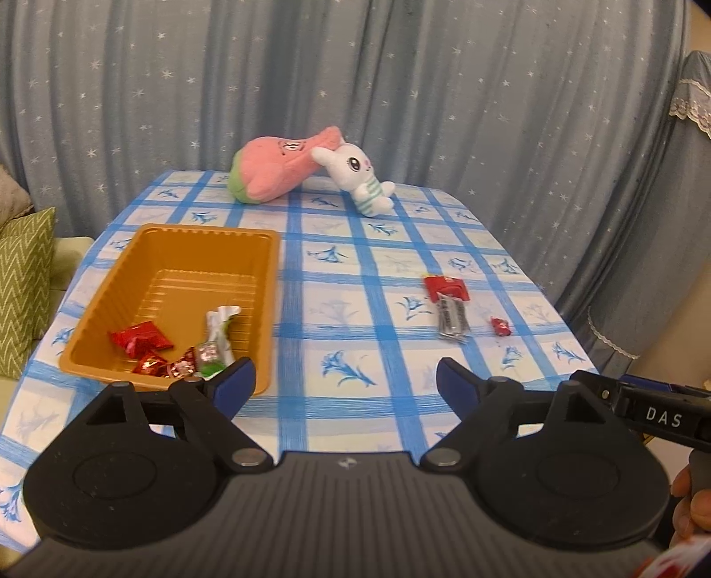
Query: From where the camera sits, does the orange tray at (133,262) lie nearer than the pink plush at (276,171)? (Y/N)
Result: Y.
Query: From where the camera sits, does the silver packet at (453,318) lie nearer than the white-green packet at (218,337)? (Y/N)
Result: N.
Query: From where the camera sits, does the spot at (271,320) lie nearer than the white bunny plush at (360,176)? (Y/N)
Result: Y.
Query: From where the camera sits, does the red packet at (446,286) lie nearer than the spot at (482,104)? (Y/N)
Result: Y.
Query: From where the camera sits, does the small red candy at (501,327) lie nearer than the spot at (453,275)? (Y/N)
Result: Y.
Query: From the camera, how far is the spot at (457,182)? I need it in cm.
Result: 96.2 cm.
